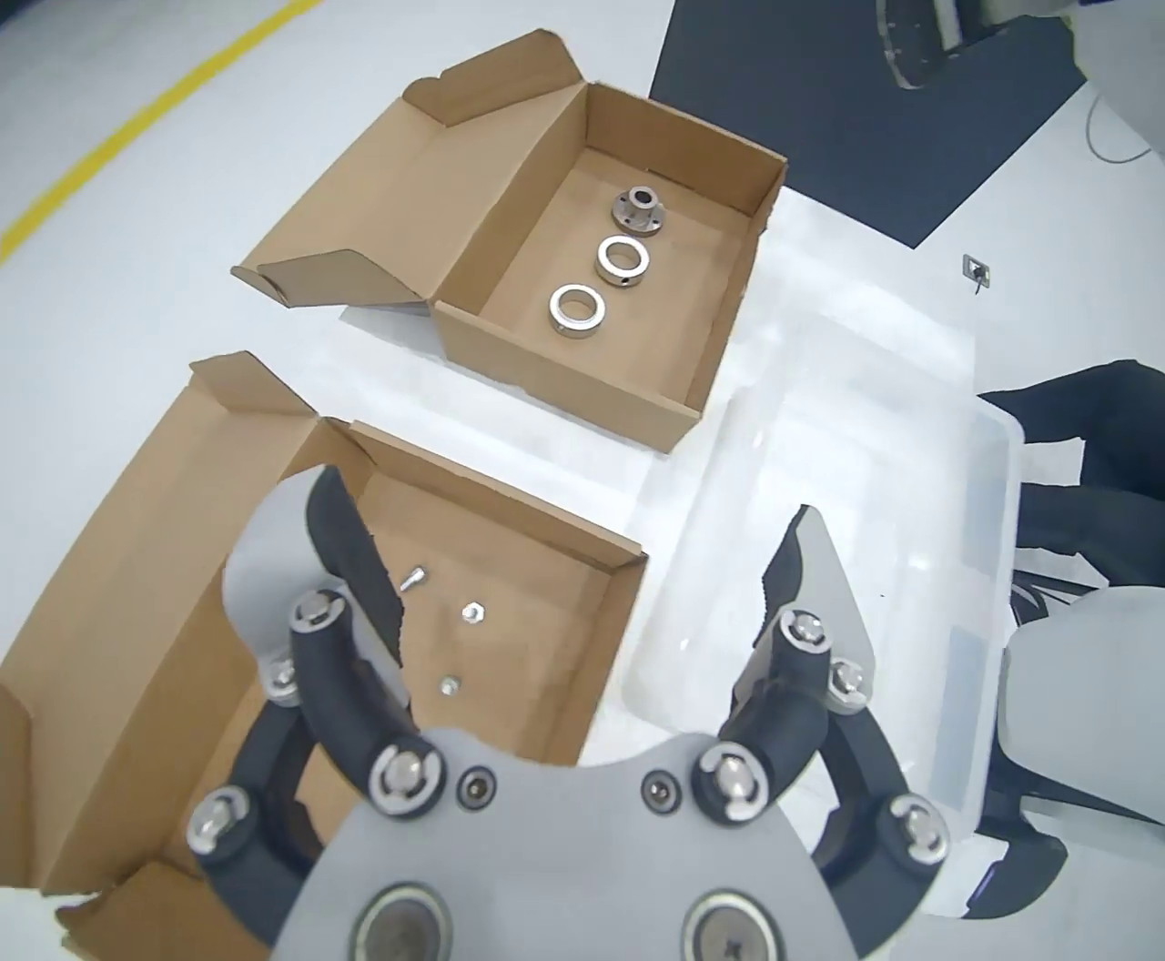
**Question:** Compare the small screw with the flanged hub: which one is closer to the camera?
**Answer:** The small screw

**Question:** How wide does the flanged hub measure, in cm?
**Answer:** 4.6 cm

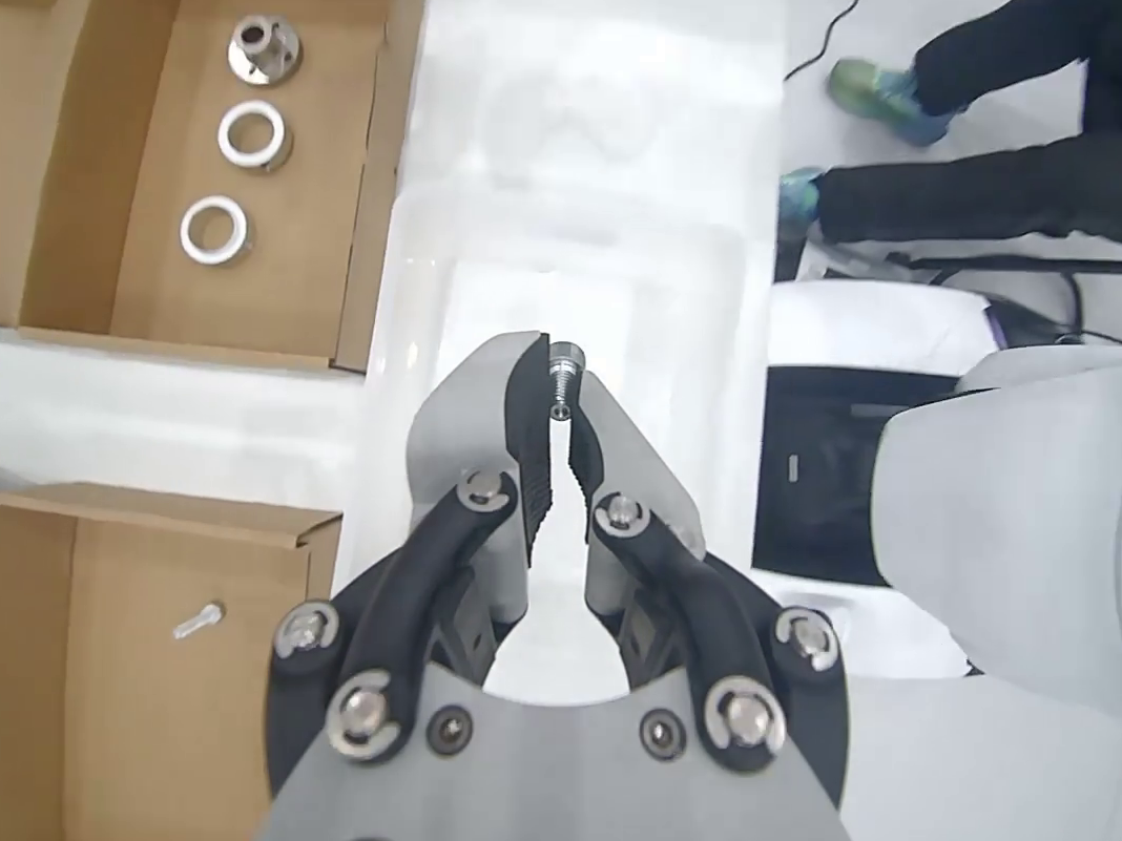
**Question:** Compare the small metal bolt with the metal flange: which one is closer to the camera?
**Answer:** The small metal bolt

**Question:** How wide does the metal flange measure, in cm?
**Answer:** 5.5 cm

